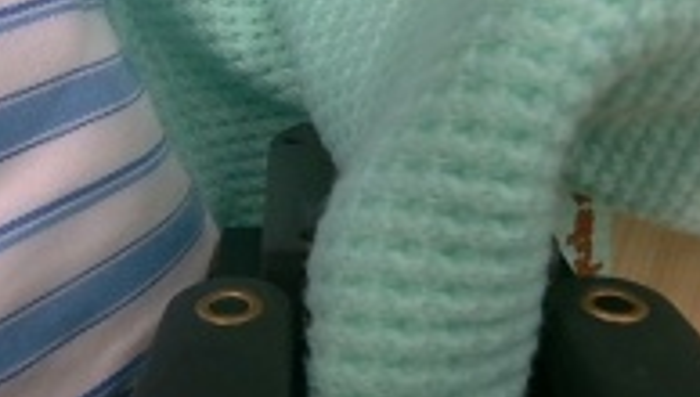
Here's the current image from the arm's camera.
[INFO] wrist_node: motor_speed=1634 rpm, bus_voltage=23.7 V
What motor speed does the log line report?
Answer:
The log line reports a motor speed of 1634 rpm.
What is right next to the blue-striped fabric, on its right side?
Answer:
The mint green knitted cloth is next to it.
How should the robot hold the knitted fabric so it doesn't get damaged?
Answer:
Grip gently, without snagging the loops.
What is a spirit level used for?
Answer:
A spirit level is used to check whether a surface is perfectly horizontal or vertical.
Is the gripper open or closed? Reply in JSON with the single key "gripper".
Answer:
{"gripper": "open"}
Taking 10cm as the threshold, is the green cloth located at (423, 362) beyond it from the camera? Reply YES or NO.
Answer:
NO
